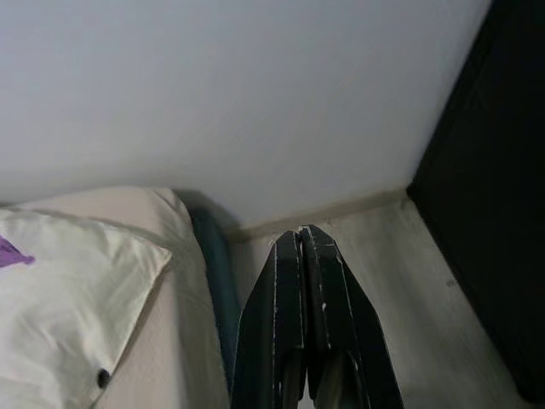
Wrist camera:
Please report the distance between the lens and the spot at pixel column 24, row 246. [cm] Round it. 41 cm or so.
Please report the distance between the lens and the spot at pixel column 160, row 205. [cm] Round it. 55 cm or so.
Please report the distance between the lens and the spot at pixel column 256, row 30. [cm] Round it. 44 cm or so.
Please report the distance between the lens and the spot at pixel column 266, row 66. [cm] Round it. 49 cm or so.
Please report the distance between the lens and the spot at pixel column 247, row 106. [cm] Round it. 54 cm or so.
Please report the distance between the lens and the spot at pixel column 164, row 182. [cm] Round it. 66 cm or so.
